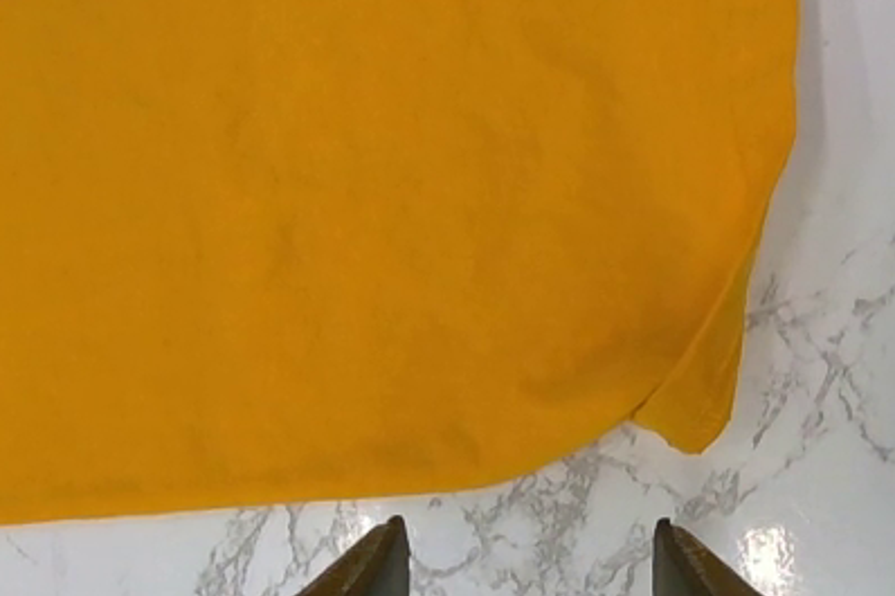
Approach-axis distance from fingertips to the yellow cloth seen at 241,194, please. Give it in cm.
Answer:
17.7
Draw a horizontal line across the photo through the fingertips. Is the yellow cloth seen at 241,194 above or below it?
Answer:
above
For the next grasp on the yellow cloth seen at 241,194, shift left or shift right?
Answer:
left
